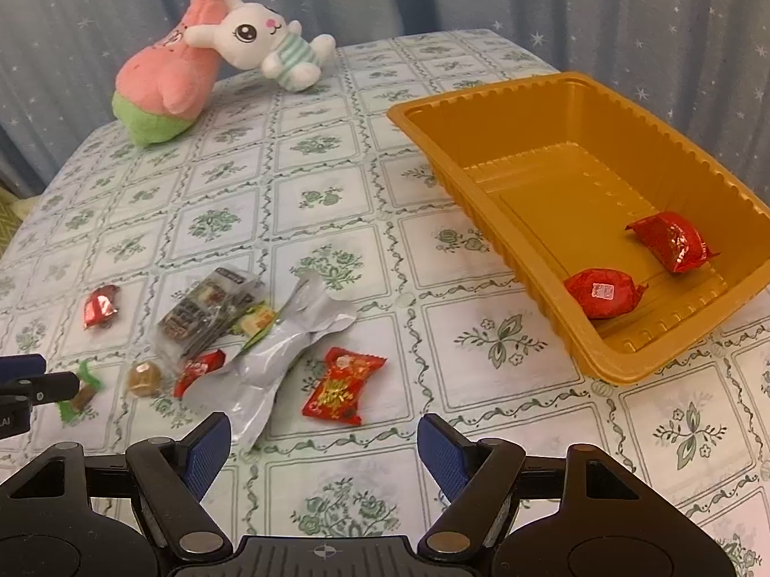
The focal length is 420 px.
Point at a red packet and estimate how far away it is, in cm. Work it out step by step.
Position in the image: (341, 385)
Endpoints: (330, 420), (357, 352)
Size in pixels = √((357 − 330)² + (420 − 352)²) = 73 px
Physical size ≈ 4.2 cm
Distance from the camera = focal length × physical size / size in pixels = 420 × 4.2 / 73 = 24.2 cm
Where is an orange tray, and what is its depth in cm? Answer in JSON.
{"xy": [444, 155], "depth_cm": 25.0}
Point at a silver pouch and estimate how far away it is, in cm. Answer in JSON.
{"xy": [280, 364], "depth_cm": 23.7}
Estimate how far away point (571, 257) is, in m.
0.25
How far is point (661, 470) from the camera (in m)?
0.16
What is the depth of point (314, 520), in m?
0.20
